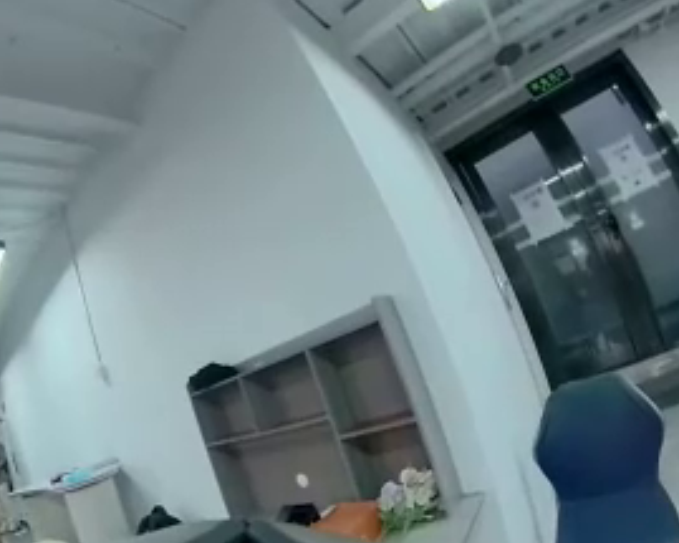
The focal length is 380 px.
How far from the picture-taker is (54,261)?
2.31 m

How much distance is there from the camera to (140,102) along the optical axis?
173.0 centimetres

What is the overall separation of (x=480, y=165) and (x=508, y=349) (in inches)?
86.39

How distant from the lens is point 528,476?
1.30 metres

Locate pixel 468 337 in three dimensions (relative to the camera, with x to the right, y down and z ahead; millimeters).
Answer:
(430, 208, 1249)

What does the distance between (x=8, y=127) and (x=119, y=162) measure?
0.65 m

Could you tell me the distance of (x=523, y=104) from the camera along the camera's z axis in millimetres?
3274

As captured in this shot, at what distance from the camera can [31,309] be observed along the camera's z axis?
2.62 metres

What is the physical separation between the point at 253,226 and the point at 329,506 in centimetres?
104.9

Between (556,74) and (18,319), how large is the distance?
16.527 feet

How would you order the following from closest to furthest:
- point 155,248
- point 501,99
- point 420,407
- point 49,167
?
point 420,407
point 155,248
point 49,167
point 501,99

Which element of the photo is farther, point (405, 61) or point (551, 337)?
point (551, 337)

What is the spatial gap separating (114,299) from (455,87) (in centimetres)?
297.5

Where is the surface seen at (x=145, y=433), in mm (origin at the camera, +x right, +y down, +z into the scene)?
(-1032, 871, 1727)

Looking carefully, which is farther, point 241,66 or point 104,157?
point 104,157

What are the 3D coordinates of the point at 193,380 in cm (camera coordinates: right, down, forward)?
(-55.2, 41.2, 131.9)

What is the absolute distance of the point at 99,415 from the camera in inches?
78.73

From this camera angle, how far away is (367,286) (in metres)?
1.14

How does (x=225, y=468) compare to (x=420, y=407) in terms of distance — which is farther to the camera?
(x=225, y=468)

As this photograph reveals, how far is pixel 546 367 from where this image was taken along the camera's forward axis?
3165 millimetres

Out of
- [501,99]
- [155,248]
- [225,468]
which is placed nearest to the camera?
[225,468]

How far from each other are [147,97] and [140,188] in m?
0.48

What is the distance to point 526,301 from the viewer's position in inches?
129.41
